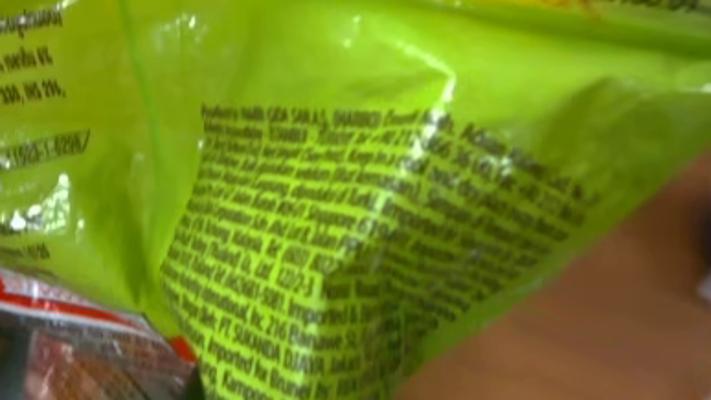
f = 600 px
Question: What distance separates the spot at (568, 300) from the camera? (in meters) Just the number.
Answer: 0.631

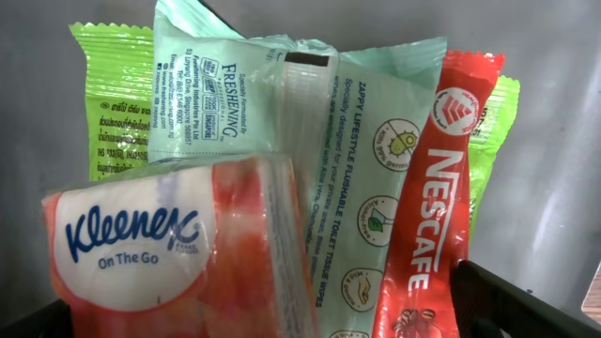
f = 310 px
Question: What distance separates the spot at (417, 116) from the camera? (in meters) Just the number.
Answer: 0.083

